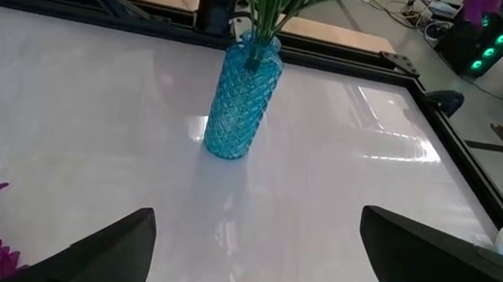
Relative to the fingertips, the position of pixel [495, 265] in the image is lower.
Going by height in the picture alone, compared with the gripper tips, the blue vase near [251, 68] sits higher.
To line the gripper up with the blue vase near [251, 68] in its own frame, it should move 0.014 metres to the right and 0.045 metres up.
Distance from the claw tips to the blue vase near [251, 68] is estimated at 0.209 metres.
